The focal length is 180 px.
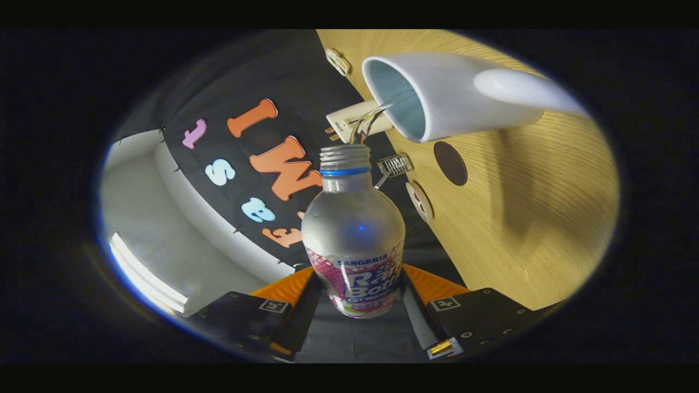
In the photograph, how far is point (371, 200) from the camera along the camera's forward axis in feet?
0.322

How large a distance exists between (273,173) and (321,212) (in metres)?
0.925

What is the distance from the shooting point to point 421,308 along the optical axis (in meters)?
0.075

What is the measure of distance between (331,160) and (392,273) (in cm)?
8.9

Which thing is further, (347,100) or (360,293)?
(347,100)

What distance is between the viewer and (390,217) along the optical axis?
99 mm

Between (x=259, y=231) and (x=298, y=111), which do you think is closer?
(x=298, y=111)

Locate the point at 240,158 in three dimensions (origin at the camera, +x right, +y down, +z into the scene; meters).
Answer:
(-0.618, -0.286, 0.804)

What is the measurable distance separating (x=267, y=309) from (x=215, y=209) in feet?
4.343

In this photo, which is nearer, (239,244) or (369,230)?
(369,230)

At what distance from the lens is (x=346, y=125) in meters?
0.452

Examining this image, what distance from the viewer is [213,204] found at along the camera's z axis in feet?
3.176

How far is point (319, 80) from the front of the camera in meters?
0.611

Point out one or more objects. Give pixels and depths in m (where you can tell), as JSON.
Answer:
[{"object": "cup", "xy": [437, 96]}, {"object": "bottle", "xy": [352, 234], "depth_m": 0.091}]

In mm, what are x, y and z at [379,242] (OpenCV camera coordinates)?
(14, 24, 93)

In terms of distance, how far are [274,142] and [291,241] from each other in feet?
2.726

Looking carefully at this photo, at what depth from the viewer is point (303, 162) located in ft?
2.904

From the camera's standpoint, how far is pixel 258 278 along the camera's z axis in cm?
189.1
